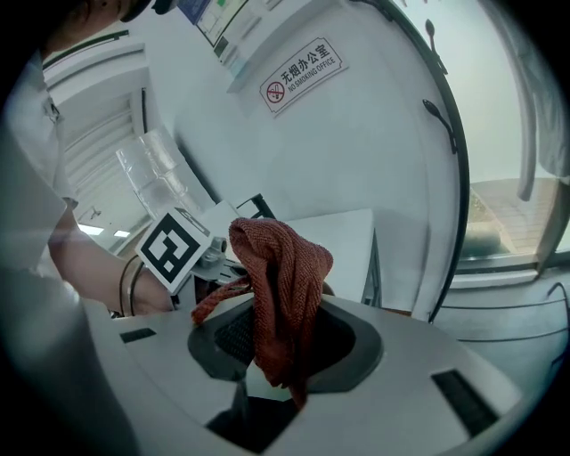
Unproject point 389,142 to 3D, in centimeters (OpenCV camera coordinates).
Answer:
(24.4, -19.3, 23.8)

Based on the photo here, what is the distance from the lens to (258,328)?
0.075 meters

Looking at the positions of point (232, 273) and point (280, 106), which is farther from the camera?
point (280, 106)

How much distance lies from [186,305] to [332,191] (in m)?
0.437

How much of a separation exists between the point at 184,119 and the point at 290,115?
2.326 ft

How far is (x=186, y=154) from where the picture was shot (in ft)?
2.481

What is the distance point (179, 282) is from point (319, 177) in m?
0.424

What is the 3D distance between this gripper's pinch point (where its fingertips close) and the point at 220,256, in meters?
0.106

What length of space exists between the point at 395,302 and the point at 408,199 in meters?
0.591

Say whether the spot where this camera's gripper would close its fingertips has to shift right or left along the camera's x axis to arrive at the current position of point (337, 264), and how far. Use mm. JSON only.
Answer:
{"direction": "right", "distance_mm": 124}

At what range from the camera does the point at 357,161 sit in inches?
12.33

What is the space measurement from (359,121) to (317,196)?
0.259m

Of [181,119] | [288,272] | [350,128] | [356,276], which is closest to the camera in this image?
[288,272]

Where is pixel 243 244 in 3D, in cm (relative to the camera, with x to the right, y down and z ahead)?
(-3.0, 1.4, 9.5)

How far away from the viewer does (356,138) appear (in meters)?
0.280

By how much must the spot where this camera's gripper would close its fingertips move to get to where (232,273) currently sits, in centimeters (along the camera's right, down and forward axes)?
(-6.3, 1.1, 6.2)

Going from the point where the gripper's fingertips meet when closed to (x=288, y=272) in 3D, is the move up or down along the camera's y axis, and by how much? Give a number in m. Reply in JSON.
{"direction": "up", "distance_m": 0.023}

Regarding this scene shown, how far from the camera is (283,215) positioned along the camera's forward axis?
606 mm

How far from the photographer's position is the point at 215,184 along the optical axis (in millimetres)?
774

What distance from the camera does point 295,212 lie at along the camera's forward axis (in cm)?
55.8

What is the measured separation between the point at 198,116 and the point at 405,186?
0.900 metres

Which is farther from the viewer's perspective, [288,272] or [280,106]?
[280,106]

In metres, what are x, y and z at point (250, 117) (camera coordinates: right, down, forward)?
(-0.121, -0.385, 0.394)

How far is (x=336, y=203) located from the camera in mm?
427

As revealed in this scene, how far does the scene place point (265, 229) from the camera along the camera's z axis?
0.090 meters

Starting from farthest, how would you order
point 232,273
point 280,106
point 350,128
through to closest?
point 280,106
point 350,128
point 232,273

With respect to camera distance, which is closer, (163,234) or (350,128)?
(163,234)
